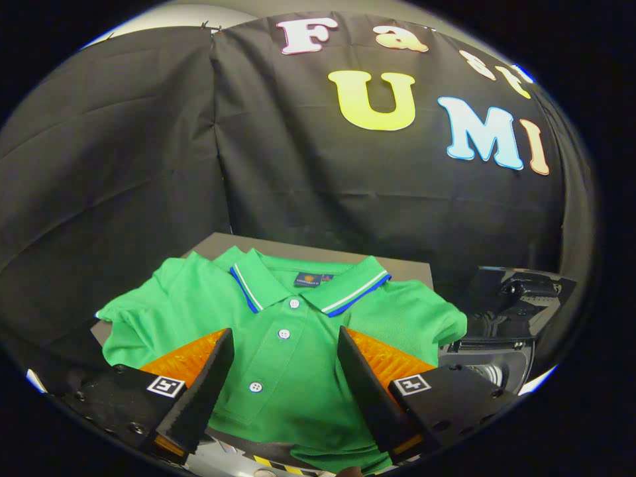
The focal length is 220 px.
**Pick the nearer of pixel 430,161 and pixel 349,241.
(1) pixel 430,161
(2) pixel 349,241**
1

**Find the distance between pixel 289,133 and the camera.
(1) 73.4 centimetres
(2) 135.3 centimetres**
1

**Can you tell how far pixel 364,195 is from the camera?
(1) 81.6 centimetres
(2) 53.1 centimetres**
1

